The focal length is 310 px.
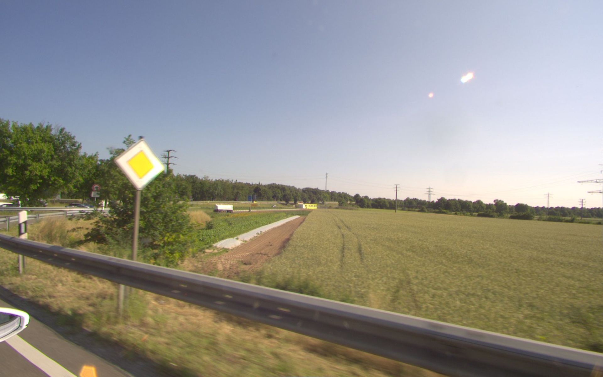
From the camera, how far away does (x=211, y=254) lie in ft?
82.7

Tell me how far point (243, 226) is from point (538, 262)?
35187mm

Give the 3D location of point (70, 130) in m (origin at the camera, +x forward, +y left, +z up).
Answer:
(36.65, 27.45, 7.28)

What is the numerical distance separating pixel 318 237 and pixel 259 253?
583 cm

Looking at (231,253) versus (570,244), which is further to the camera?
(570,244)

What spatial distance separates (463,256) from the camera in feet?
74.1

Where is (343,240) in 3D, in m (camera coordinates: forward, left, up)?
(30.30, -4.06, -4.36)

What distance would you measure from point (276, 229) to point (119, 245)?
126ft

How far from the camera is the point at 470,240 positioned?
35.7 m

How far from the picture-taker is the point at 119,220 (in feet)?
38.5

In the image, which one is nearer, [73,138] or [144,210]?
[144,210]

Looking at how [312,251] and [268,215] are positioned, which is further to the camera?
[268,215]

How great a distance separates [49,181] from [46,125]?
19.9 ft

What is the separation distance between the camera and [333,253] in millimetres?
22764

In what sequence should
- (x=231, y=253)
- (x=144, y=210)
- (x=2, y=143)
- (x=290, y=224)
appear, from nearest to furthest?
1. (x=144, y=210)
2. (x=231, y=253)
3. (x=2, y=143)
4. (x=290, y=224)

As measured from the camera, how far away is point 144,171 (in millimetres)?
5073

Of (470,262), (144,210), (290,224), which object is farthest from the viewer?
(290,224)

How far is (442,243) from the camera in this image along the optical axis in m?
27.8

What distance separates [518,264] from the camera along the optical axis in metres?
19.7

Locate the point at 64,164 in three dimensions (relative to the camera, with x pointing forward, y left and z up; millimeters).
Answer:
(34648, 26625, 3211)

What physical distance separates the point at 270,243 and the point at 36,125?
96.0 feet

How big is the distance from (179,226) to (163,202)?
1133mm

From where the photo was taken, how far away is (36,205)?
35.0 metres
